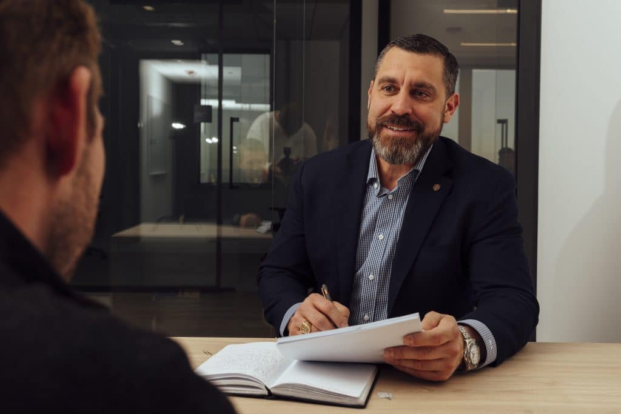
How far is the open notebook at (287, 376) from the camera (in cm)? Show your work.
Opposite edges: (200, 364), (374, 381)
Real span ≈ 33.0 cm
Span in pixels = √((374 − 200)² + (381 − 364)²) = 175 px
Focal length ≈ 640 px
Distance from the camera = focal length × real span / span in pixels = 640 × 33.0 / 175 = 120.7 cm
